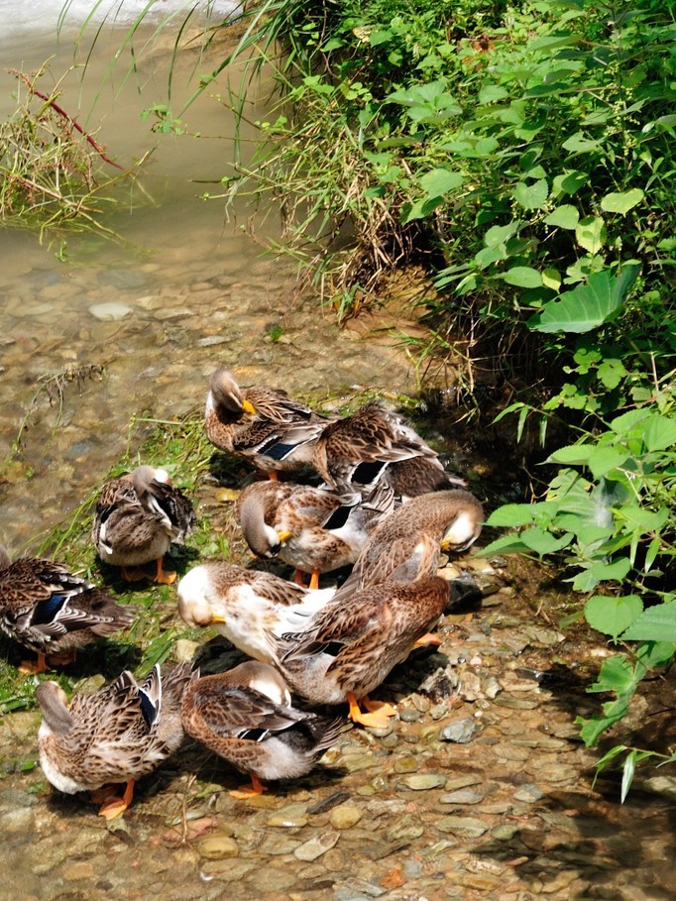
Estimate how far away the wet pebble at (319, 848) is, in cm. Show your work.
Endpoints: (295, 858), (338, 832)
Physical size ≈ 13.7 cm
Size in pixels = sqrt((338 - 295)^2 + (858 - 832)^2) = 50 px
Focal length ≈ 1300 px
Distance from the camera = focal length * physical size / size in pixels = 1300 * 13.7 / 50 = 356.2 cm
